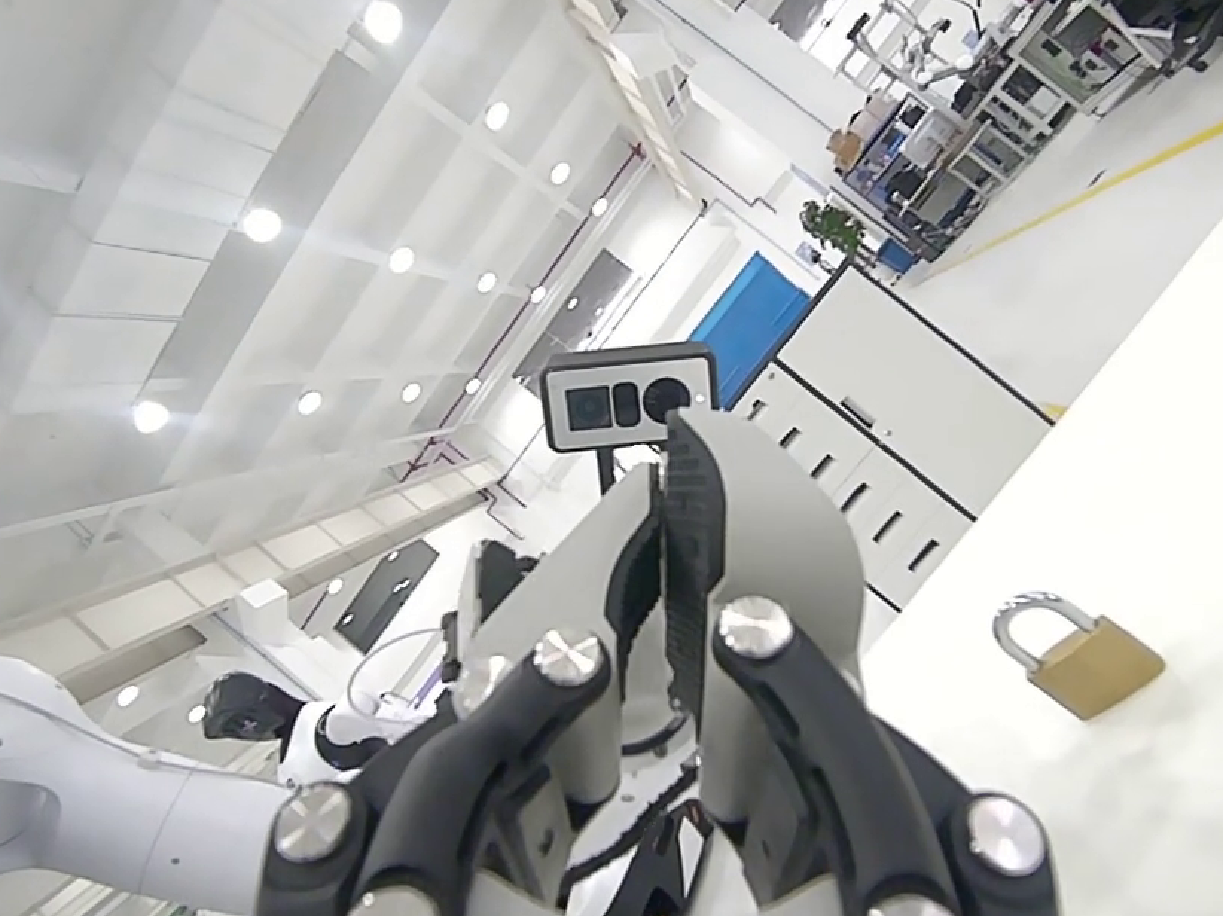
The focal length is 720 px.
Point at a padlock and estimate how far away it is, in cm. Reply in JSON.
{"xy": [1100, 666], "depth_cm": 29.1}
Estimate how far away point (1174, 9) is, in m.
3.390
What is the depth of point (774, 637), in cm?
8.7
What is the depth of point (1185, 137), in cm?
291.8
